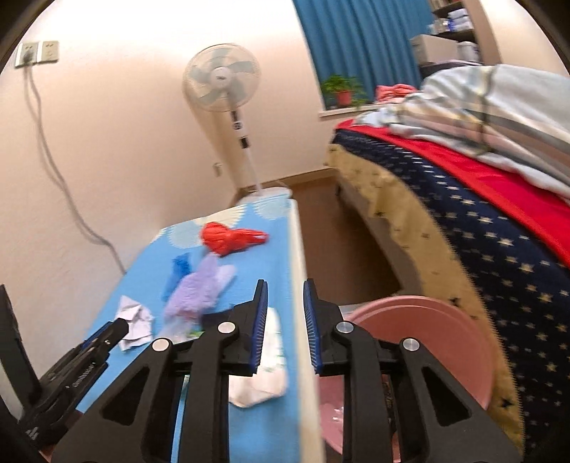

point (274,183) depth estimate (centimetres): 163
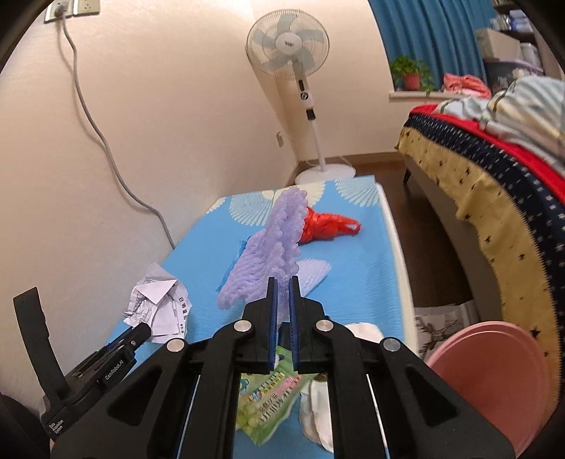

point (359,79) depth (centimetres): 108
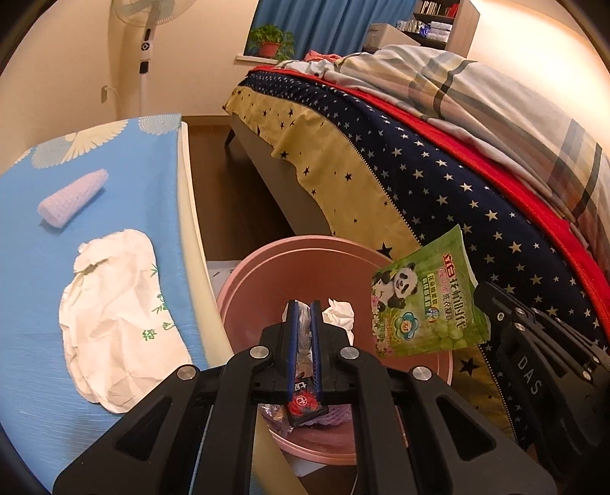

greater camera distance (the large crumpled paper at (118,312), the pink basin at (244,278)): pink basin
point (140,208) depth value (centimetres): 19
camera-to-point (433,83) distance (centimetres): 31
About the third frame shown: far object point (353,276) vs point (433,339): point (353,276)
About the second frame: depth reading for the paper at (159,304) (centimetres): 22
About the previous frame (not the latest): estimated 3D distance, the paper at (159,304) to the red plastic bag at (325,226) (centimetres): 28
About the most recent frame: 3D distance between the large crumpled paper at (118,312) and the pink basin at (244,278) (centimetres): 13
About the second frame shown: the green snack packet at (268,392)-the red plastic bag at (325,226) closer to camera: green snack packet
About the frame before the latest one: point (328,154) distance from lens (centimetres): 146
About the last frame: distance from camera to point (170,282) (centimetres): 15
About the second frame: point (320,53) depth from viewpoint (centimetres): 85
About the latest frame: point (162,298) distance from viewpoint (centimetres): 14
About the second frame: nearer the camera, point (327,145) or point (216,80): point (216,80)
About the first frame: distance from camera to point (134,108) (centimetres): 56
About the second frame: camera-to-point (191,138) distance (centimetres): 54
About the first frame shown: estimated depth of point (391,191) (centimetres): 45
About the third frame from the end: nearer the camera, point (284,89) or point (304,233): point (304,233)
